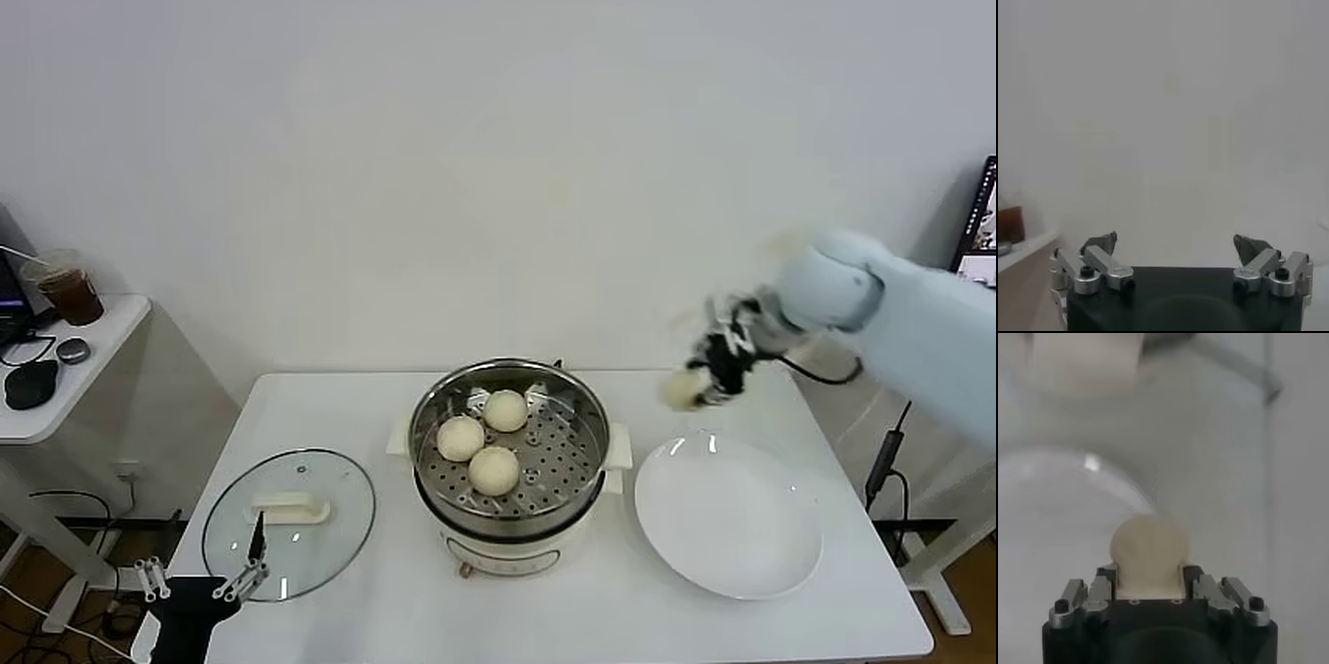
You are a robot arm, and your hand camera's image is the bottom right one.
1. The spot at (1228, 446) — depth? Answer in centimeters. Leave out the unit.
49.7
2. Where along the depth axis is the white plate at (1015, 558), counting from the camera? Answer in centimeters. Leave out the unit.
35.7
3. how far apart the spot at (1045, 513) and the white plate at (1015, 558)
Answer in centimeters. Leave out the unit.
6.8
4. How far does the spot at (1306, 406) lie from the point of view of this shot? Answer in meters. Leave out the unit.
0.563
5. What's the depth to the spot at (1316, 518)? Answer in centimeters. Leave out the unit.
56.1
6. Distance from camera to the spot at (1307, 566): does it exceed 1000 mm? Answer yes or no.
no
